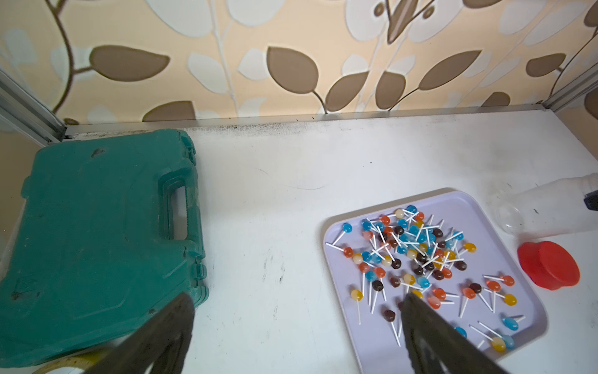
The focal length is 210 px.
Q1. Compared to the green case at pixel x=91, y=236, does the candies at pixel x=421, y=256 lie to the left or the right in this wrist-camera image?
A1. Right.

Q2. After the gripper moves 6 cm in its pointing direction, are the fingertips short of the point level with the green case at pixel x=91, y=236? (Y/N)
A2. Y.

